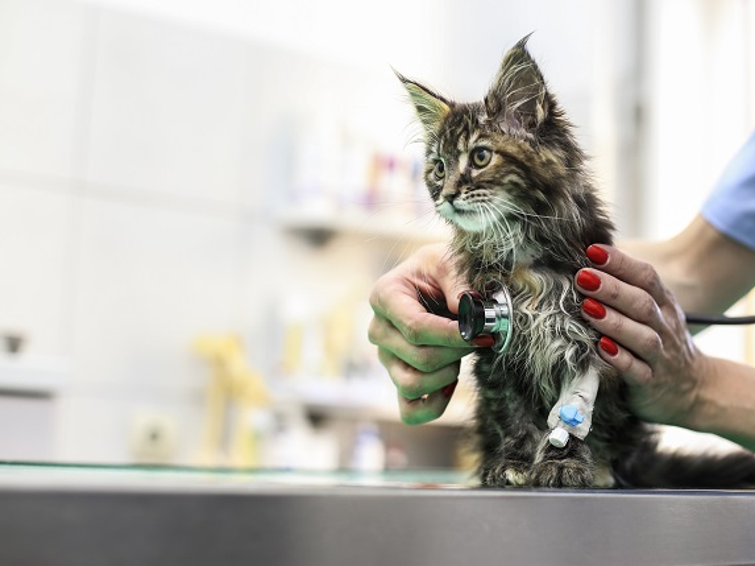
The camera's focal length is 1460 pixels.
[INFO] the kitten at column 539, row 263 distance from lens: 85 cm
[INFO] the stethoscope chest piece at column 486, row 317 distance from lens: 82 cm
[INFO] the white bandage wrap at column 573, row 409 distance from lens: 82 cm
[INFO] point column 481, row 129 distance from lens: 85 cm
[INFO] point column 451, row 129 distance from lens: 87 cm
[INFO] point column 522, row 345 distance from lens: 84 cm
